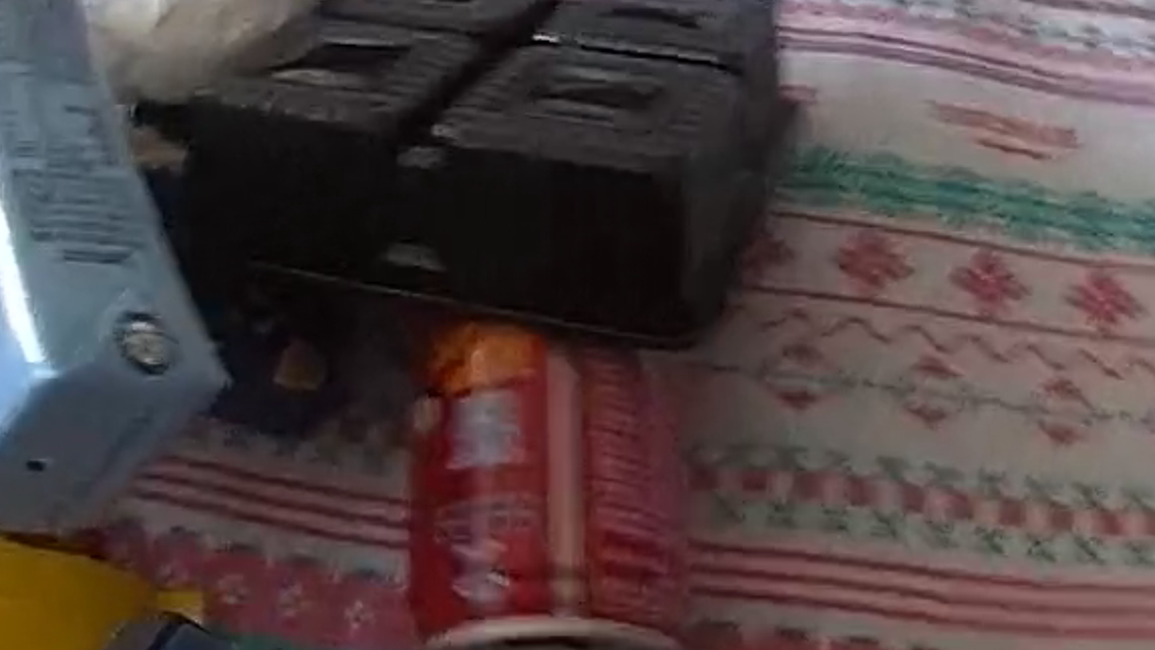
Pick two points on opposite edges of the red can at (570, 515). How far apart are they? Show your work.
True span ≈ 4.6 cm
Opposite edges: (409, 515), (683, 515)
Apparent span = 683 - 409 = 274 px
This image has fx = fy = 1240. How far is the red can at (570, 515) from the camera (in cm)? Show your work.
Distance from the camera = focal length · true span / apparent span = 1240 · 4.6 / 274 = 20.8 cm
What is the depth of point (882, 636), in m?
0.23
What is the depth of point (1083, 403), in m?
0.27
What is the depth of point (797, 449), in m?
0.25
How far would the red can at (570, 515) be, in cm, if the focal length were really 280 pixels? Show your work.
Distance from the camera = focal length · true span / apparent span = 280 · 4.6 / 274 = 4.7 cm
